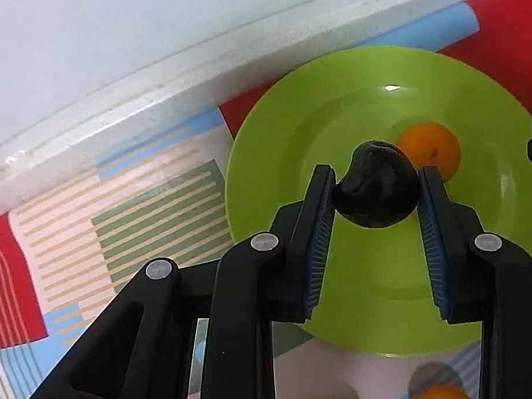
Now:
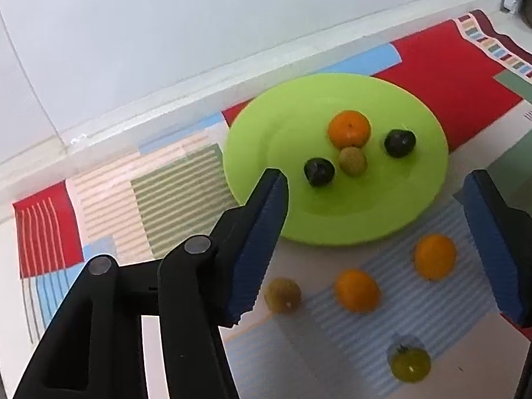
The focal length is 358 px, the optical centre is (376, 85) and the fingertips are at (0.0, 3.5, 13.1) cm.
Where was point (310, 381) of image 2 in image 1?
out of view
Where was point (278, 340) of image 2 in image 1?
out of view
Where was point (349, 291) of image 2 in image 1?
out of view
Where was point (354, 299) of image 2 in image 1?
out of view
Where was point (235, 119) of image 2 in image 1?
[244, 118]
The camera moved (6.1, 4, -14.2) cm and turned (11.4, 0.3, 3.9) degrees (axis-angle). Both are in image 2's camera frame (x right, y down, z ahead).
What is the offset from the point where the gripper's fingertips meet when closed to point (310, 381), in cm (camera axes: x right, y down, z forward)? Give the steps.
Same point in image 1: out of view, so can't triangulate
Depth by eye ≈ 18.3 cm
Right of the camera ≈ -4.6 cm
Down from the camera ≈ 20.7 cm
From the fingertips = (right, down, depth) − fingertips = (-4.6, 20.7, 18.3) − (0.0, 3.5, 13.1) = (-4.6, 17.2, 5.2) cm
Between the fingers? no
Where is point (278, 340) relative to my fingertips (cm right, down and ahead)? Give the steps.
Same point in image 1: out of view, so can't triangulate
Depth by eye ≈ 20.6 cm
Right of the camera ≈ -7.1 cm
Down from the camera ≈ 18.7 cm
From the fingertips = (right, down, depth) − fingertips = (-7.1, 18.7, 20.6) − (0.0, 3.5, 13.1) = (-7.1, 15.2, 7.5) cm
Between the fingers? no
